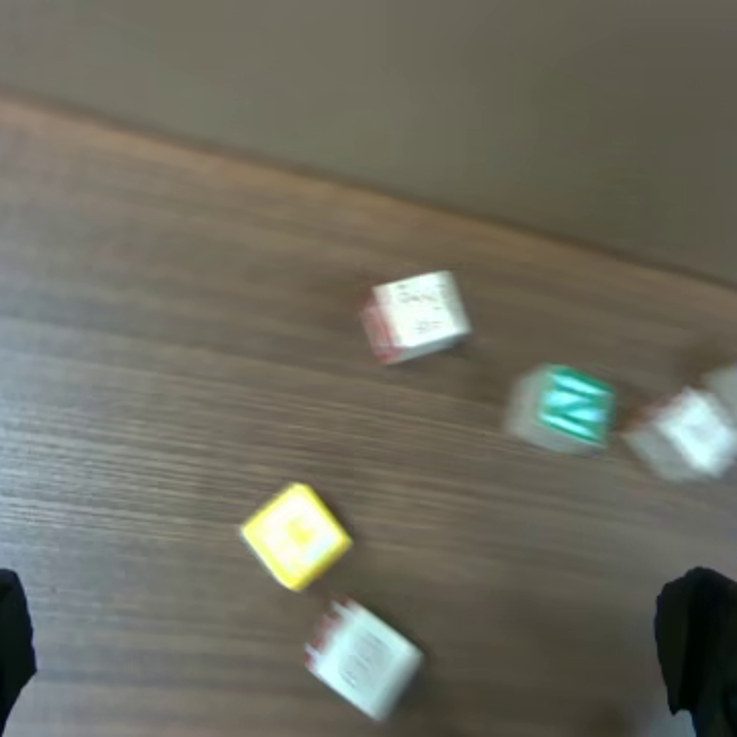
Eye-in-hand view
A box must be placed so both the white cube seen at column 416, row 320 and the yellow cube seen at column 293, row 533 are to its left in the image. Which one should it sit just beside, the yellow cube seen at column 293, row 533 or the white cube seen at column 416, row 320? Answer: the white cube
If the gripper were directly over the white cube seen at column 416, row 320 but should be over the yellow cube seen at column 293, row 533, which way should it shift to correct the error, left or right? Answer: left
